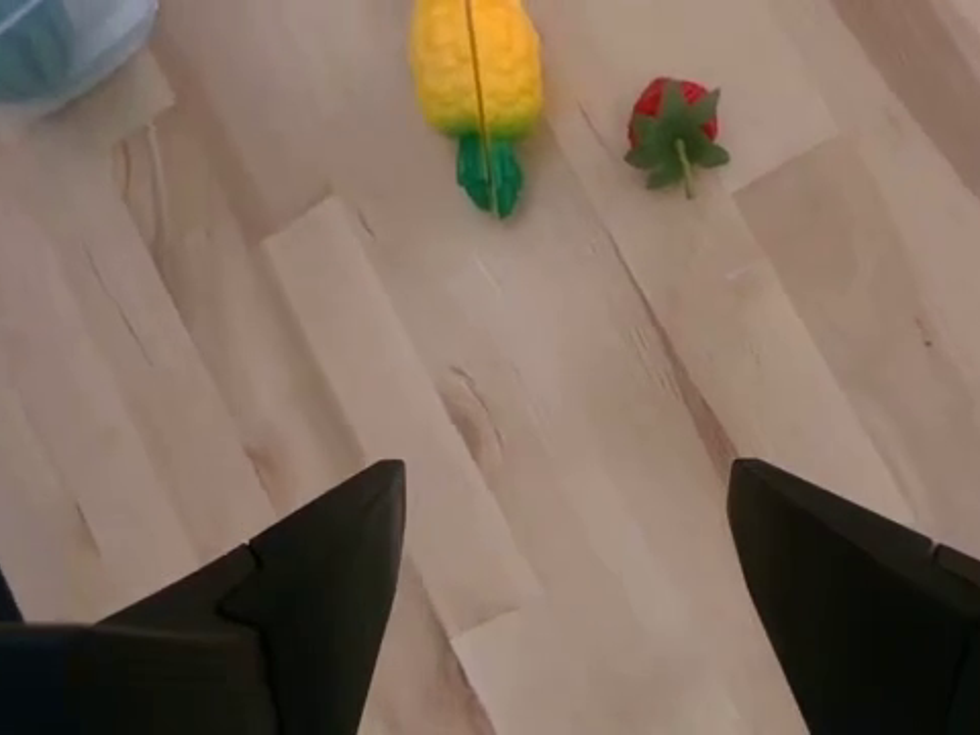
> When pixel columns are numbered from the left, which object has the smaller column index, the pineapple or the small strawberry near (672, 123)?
The pineapple.
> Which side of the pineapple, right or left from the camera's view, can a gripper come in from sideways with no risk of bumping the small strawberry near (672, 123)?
Left.
